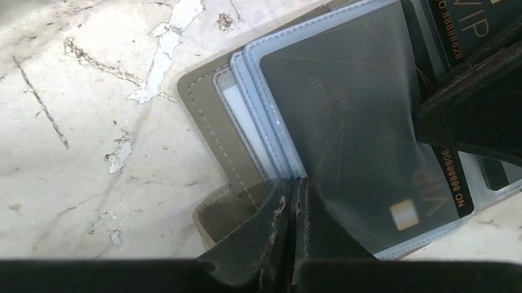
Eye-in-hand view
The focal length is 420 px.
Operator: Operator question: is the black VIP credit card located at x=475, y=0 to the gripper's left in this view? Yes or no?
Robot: no
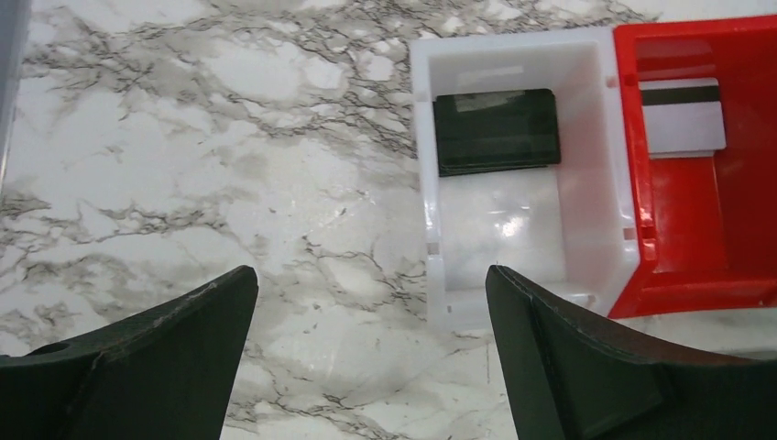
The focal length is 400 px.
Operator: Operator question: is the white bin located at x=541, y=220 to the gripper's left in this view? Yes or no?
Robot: no
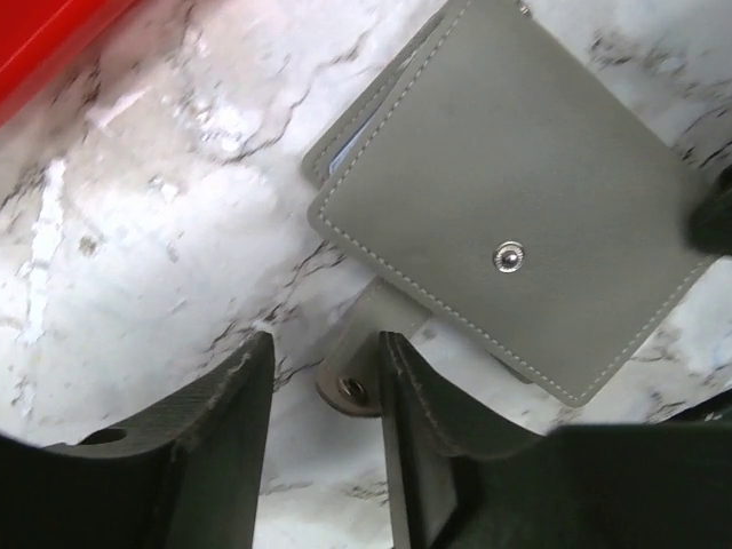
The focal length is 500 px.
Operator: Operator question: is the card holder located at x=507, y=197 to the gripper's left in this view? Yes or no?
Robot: no
